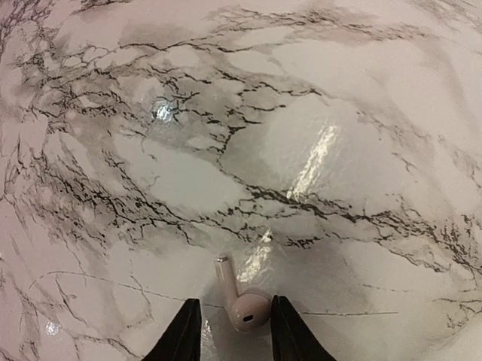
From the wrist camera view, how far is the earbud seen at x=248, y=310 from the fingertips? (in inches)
Roughly 0.2 inches.
